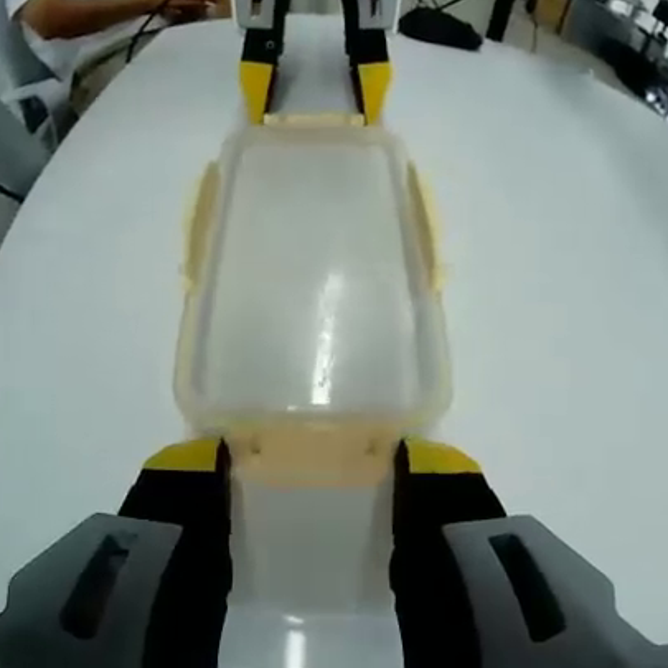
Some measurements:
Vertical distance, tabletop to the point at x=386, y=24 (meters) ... 0.07
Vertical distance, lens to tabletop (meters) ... 0.14
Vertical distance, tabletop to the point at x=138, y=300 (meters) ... 0.00
